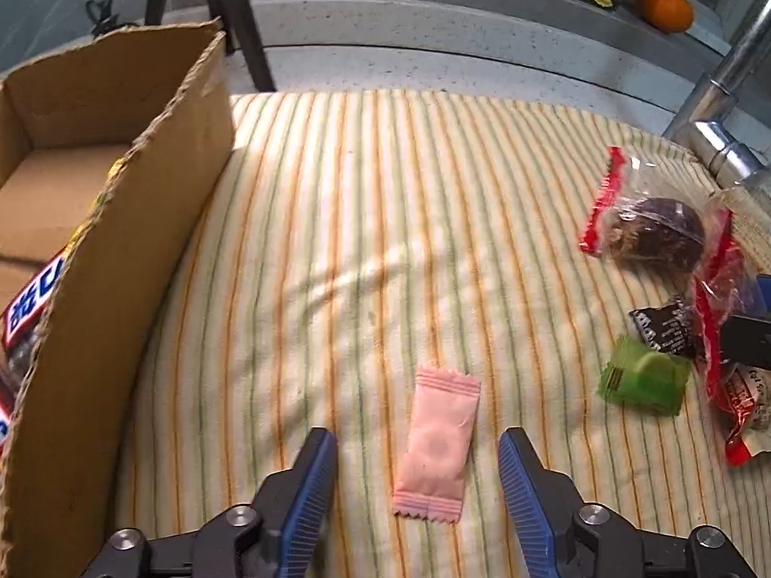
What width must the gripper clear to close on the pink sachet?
About 20mm.

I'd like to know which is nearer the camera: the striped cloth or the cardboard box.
The cardboard box.

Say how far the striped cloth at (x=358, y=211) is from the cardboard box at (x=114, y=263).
I get 100mm.

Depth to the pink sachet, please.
124mm from the camera.

